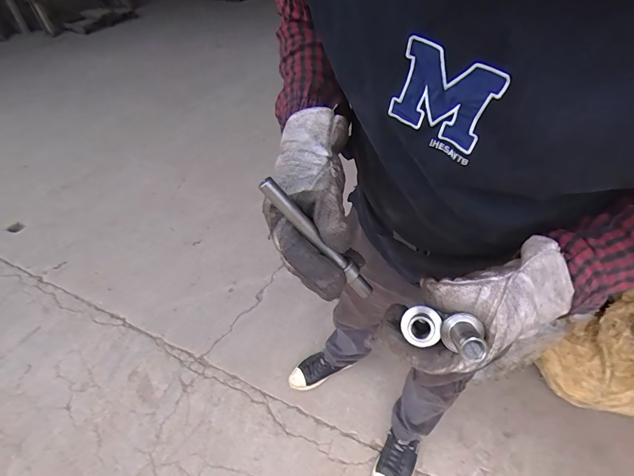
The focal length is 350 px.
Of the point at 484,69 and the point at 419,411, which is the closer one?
the point at 484,69

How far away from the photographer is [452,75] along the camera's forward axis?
0.243 meters

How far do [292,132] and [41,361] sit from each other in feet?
5.580

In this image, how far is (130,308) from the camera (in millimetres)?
1601

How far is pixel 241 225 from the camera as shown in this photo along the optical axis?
2042 mm

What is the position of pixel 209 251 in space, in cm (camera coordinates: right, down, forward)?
(-57.3, 7.3, 186.8)

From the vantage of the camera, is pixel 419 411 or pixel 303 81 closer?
pixel 303 81

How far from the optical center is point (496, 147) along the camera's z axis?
0.256 m

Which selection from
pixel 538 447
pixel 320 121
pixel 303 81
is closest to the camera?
pixel 320 121

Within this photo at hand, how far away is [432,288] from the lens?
0.313m

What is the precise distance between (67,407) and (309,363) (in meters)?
0.966

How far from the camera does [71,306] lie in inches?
65.00

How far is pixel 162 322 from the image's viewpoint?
1.526 m

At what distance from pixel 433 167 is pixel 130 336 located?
1593mm

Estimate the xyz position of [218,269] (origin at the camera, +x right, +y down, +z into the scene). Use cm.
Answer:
(-49.6, 15.8, 176.9)

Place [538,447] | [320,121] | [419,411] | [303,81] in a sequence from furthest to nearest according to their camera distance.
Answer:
[538,447] → [419,411] → [303,81] → [320,121]

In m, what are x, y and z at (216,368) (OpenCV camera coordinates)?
(-0.396, 0.513, 1.375)

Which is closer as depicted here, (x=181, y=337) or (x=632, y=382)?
(x=632, y=382)

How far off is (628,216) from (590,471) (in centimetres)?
124.2

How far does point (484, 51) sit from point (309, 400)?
1248mm

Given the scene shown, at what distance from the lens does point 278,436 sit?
1.205 meters

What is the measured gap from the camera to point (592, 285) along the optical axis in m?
0.312

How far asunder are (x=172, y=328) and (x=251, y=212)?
861mm
